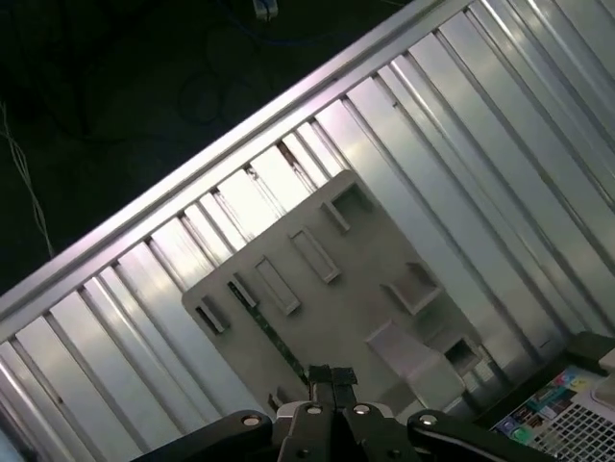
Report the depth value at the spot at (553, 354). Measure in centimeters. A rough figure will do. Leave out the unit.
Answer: 37
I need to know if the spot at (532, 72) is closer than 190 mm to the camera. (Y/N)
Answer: N
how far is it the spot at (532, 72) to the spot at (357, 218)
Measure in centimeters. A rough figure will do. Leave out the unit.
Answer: 24
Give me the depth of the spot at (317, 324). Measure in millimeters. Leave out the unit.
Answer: 362
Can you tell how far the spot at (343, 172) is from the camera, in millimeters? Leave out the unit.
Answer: 372
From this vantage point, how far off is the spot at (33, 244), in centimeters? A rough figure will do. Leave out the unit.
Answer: 117
